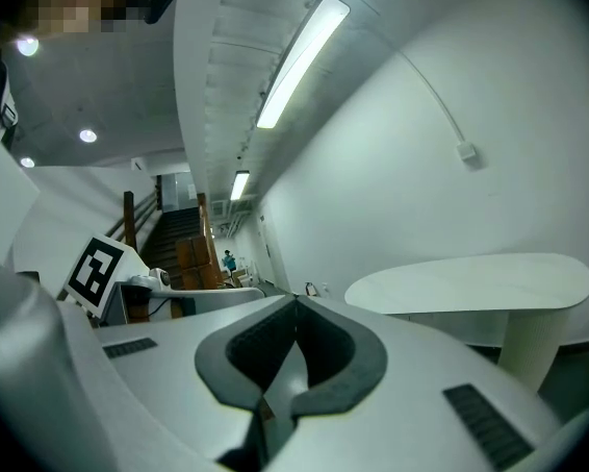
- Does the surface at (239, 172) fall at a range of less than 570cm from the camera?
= Yes.
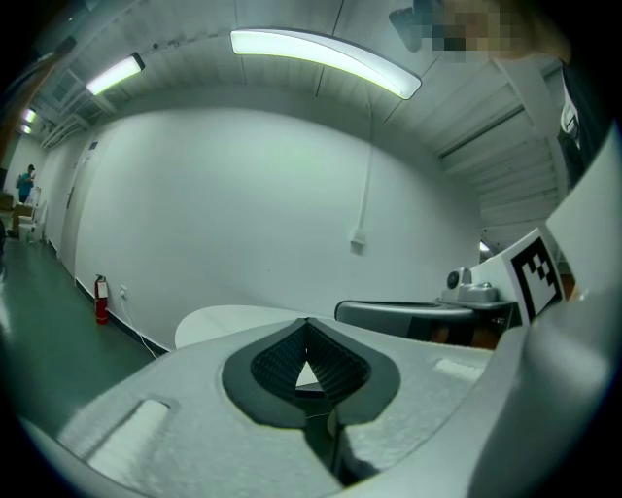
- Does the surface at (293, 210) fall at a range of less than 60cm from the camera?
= No.
